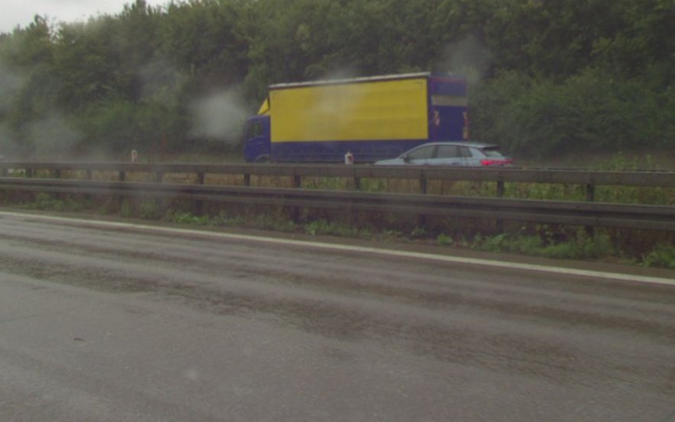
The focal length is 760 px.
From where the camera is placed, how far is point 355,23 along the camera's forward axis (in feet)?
145

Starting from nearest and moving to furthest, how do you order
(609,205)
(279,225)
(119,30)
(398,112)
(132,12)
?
(609,205) → (279,225) → (398,112) → (132,12) → (119,30)

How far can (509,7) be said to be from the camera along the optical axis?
126 ft

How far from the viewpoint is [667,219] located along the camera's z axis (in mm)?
9715

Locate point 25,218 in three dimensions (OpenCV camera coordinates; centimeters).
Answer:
(-703, 18, 1679)

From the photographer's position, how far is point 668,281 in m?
9.45

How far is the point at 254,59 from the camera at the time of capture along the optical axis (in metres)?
50.5

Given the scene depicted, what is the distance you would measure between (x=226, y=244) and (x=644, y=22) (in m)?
28.2

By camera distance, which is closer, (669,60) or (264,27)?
(669,60)

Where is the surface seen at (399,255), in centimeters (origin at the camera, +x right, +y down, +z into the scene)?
(84, 58, 1073)

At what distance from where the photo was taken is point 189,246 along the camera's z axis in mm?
11754

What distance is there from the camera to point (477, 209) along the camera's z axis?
1131 cm

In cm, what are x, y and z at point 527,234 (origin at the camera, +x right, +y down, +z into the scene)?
(283, 32, 1164)

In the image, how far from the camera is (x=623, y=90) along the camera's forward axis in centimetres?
3509

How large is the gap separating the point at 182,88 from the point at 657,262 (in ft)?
151

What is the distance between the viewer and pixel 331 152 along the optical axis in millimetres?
28435

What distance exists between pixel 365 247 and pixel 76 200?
9.39 m

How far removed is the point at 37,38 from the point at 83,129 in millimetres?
19741

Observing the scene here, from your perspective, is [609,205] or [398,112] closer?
[609,205]

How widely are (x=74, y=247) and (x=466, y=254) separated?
6.03 meters

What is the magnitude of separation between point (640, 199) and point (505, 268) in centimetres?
253

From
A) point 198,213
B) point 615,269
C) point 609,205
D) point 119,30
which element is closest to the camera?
point 615,269
